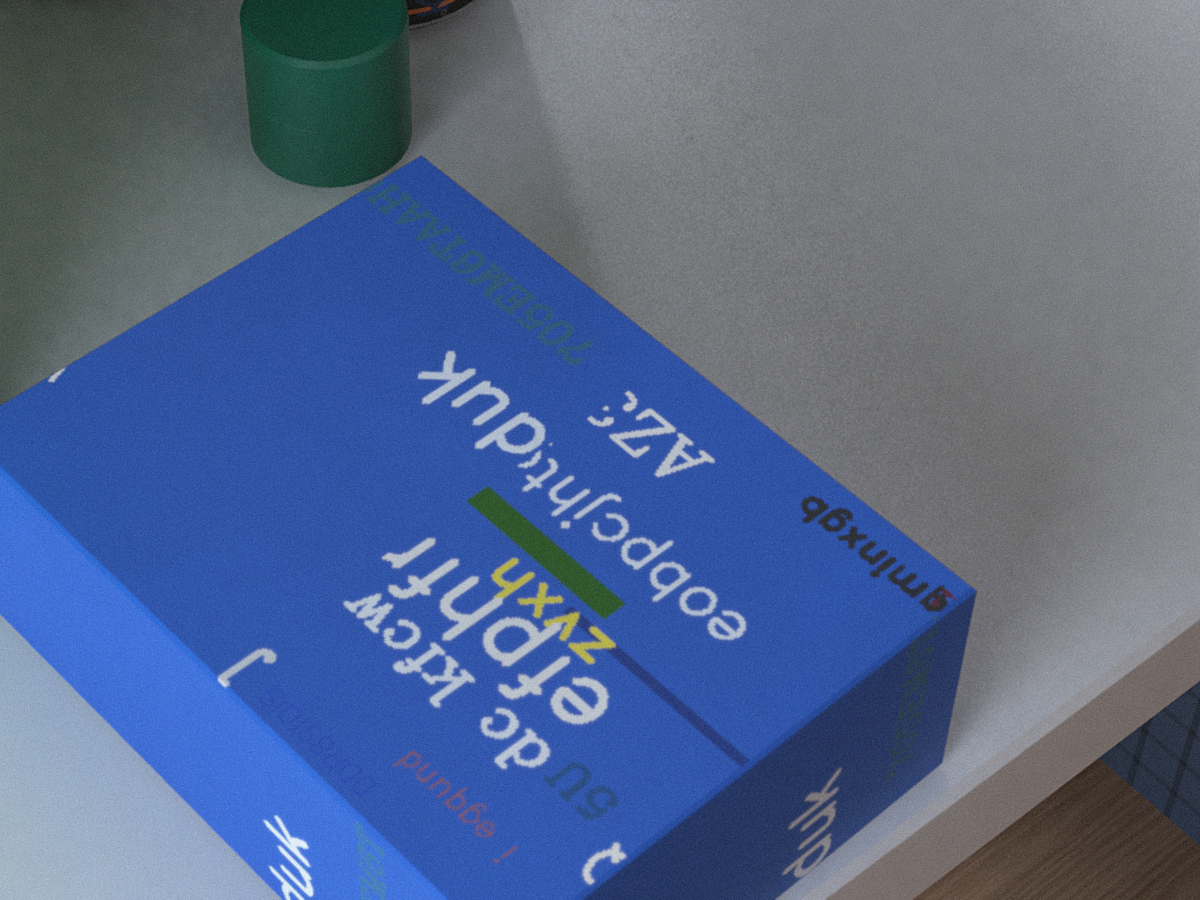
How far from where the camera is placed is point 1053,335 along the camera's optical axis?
0.59 meters

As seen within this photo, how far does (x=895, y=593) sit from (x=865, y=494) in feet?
0.28

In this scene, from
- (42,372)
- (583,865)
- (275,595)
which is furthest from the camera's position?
(42,372)

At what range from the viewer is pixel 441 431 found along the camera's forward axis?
1.637 ft

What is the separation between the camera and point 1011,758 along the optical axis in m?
0.52

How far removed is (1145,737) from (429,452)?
32.99 inches

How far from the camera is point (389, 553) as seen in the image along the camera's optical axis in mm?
480

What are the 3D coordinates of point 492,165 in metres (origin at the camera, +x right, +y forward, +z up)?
(-0.024, 0.622, 0.063)

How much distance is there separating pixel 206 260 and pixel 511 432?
0.13m

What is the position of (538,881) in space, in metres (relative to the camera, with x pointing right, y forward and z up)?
(-0.010, 0.437, -0.067)

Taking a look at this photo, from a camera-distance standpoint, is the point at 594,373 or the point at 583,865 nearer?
the point at 583,865

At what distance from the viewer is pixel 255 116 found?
2.001ft

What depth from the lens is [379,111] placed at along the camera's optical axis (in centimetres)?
60.3

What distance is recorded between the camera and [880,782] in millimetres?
500

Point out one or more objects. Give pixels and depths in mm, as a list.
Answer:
- cylinder (327, 87): 592 mm

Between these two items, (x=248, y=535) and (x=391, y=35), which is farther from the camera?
(x=391, y=35)

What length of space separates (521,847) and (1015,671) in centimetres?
13.1

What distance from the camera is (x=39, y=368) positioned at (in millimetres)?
578
